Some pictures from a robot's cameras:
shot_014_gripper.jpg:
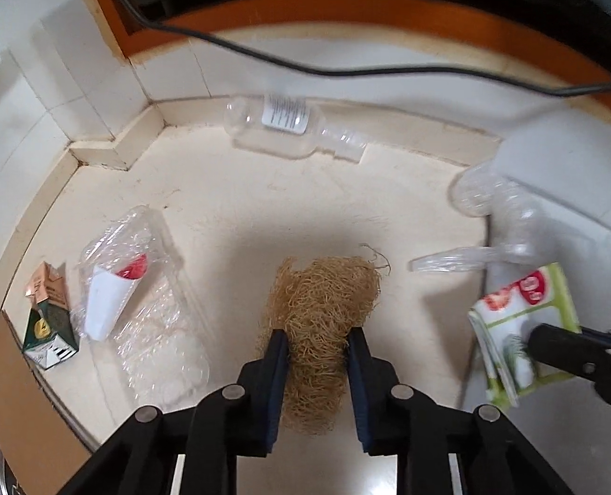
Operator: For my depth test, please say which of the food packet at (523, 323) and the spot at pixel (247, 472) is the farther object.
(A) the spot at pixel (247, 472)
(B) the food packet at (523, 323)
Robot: (A) the spot at pixel (247, 472)
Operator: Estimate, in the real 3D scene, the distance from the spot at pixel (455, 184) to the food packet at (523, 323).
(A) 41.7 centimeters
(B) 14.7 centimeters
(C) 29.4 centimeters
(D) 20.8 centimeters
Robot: (B) 14.7 centimeters
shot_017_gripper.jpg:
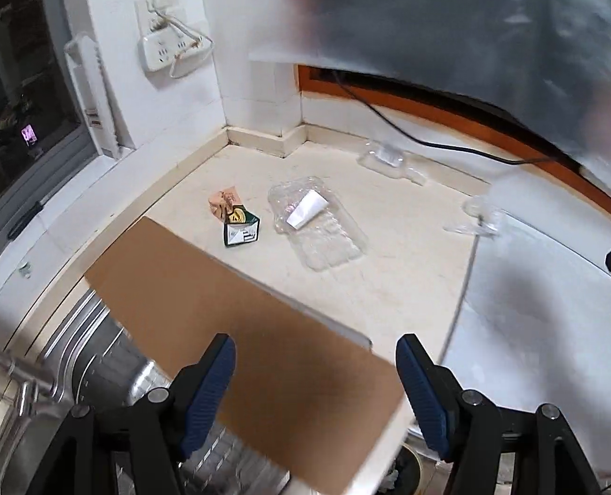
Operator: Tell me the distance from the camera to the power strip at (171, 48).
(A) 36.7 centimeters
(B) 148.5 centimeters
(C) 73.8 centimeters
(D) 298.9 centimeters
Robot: (A) 36.7 centimeters
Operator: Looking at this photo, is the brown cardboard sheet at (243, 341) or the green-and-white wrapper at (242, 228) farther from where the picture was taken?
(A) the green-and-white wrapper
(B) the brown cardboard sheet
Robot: (A) the green-and-white wrapper
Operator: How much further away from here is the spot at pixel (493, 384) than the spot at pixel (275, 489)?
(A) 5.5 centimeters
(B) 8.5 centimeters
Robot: (A) 5.5 centimeters
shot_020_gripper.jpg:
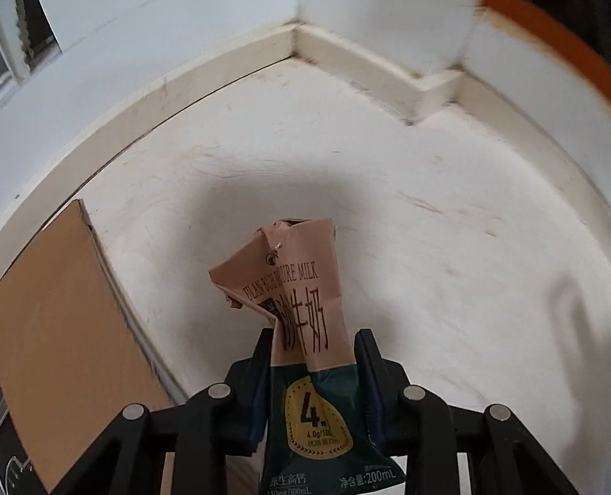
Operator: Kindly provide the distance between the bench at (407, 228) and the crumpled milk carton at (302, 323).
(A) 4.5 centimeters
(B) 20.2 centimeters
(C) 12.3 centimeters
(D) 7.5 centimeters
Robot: (C) 12.3 centimeters
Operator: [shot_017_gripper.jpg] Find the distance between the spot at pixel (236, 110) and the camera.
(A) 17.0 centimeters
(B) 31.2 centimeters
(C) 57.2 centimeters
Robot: (C) 57.2 centimeters
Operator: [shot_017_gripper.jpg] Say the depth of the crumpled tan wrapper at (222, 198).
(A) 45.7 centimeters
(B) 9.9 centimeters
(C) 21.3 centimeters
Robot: (A) 45.7 centimeters
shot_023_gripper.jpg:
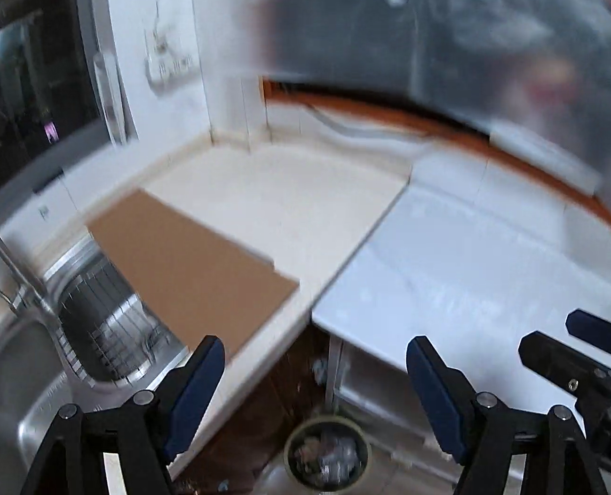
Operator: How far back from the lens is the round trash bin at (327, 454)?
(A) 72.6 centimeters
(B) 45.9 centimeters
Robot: (A) 72.6 centimeters
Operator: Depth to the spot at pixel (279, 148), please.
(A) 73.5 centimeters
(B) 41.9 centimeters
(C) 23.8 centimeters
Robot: (A) 73.5 centimeters
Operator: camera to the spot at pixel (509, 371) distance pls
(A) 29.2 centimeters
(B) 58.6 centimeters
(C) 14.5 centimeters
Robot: (A) 29.2 centimeters
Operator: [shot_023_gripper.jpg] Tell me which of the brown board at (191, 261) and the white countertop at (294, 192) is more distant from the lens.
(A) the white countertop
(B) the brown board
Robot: (A) the white countertop
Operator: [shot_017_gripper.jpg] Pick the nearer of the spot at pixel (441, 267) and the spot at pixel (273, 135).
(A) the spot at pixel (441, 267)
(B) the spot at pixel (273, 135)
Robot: (A) the spot at pixel (441, 267)
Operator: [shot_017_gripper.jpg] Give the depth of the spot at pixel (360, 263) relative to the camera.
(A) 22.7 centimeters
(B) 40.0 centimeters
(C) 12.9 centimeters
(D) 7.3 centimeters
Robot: (B) 40.0 centimeters
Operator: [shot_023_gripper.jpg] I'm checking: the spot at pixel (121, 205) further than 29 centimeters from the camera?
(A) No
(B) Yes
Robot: (B) Yes
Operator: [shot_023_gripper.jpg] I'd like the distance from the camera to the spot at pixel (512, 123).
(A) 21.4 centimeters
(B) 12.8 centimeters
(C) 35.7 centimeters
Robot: (C) 35.7 centimeters
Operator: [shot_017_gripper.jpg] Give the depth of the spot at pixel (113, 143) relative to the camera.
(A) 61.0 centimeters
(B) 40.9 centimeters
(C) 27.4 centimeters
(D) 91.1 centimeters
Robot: (B) 40.9 centimeters
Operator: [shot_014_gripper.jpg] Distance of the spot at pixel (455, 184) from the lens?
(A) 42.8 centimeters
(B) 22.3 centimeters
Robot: (B) 22.3 centimeters
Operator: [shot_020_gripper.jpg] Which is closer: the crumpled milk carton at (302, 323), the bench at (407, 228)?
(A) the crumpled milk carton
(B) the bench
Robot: (A) the crumpled milk carton
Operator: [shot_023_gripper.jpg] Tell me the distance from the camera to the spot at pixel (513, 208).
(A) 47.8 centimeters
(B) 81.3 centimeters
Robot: (A) 47.8 centimeters
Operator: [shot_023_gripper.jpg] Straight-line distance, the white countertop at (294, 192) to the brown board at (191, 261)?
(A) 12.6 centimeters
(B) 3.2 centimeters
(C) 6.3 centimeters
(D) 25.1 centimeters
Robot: (D) 25.1 centimeters
